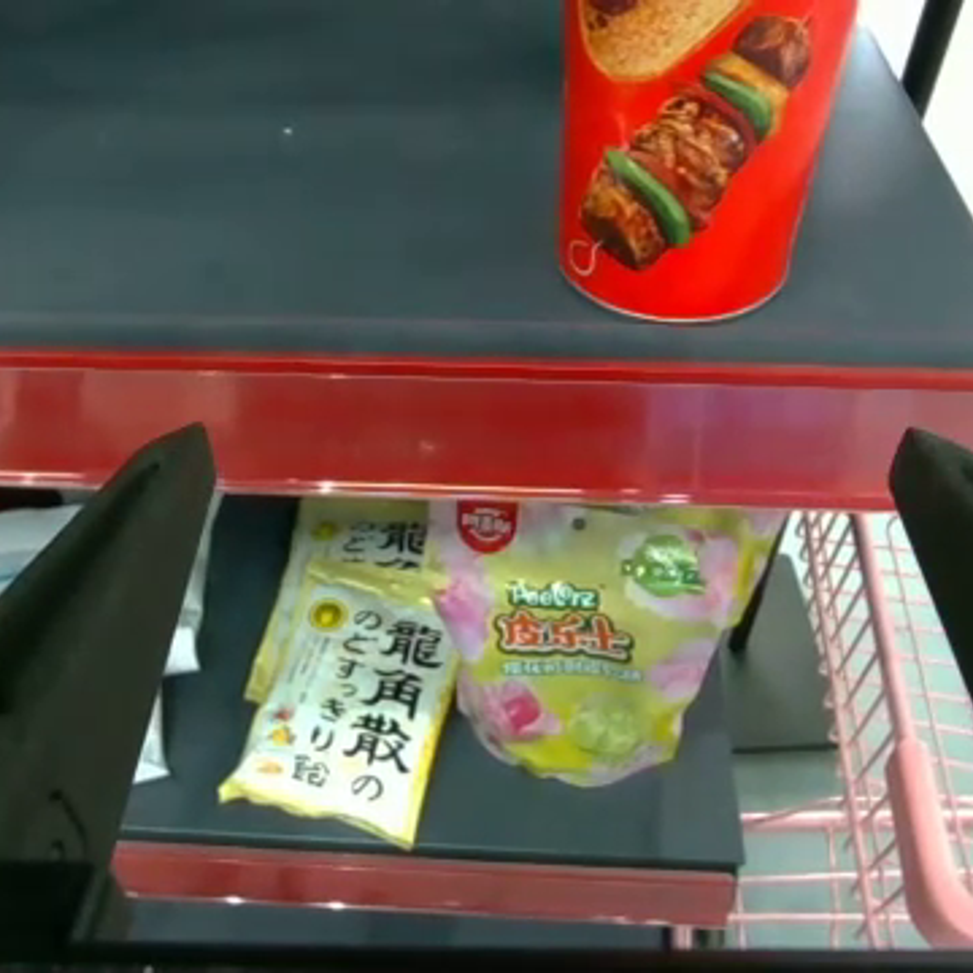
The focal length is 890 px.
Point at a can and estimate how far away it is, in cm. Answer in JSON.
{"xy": [704, 77], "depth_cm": 18.5}
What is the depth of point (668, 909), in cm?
55.5
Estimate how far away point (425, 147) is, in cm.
30.4
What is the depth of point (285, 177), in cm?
29.4
